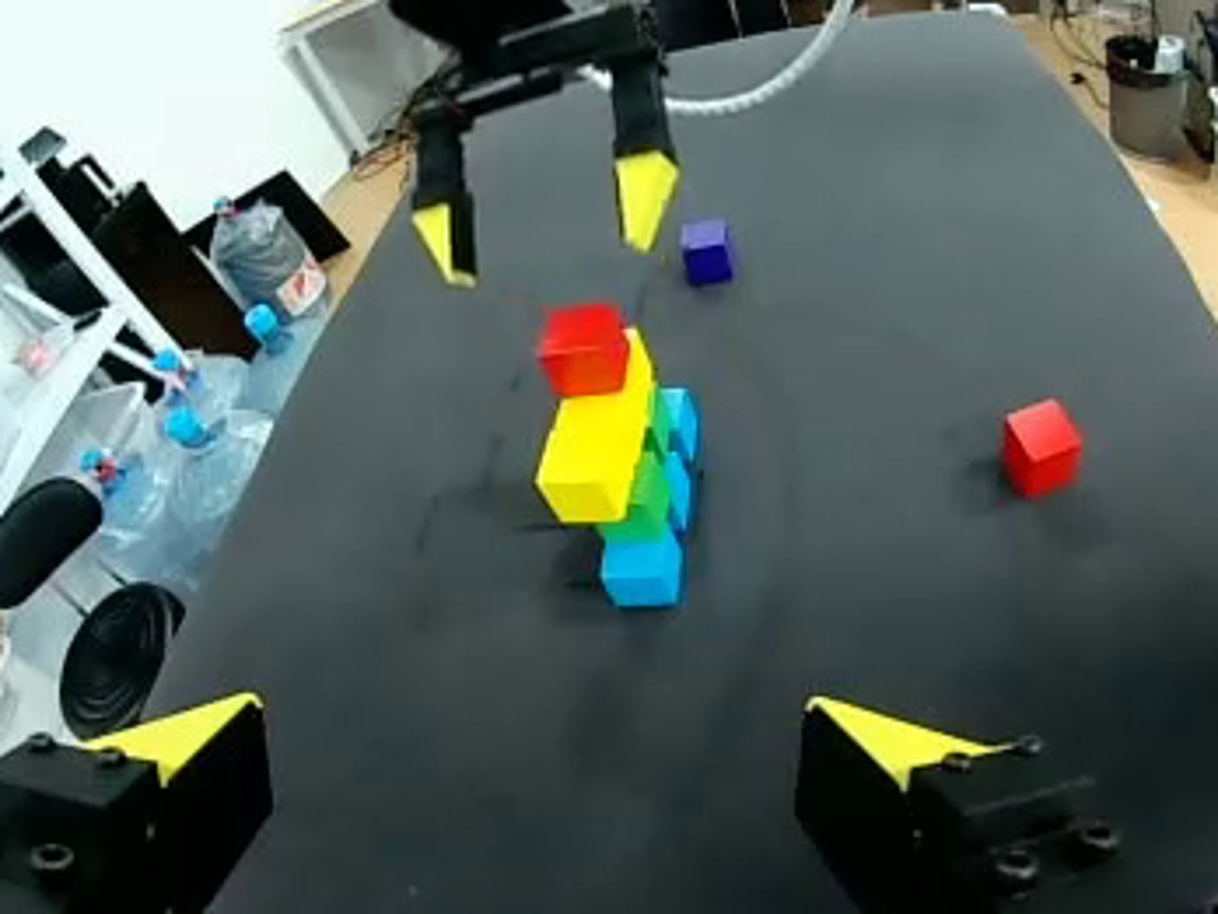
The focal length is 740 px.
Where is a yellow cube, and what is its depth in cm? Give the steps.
Position in the image: (589, 457)
Endpoints: (557, 414), (641, 438)
Span in the image = sqrt((641 - 557)**2 + (438 - 414)**2) = 87 px
Real span ~ 3.8 cm
Depth = focal length * real span / span in the image = 740 * 3.8 / 87 = 32.3 cm
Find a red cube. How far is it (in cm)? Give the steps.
Position in the image: (582, 344)
Endpoints: (540, 351), (628, 351)
Span in the image = 628 - 540 = 88 px
Real span ~ 3.8 cm
Depth = focal length * real span / span in the image = 740 * 3.8 / 88 = 32.0 cm
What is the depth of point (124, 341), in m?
1.707
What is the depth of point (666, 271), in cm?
51.1
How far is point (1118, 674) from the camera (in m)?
0.226
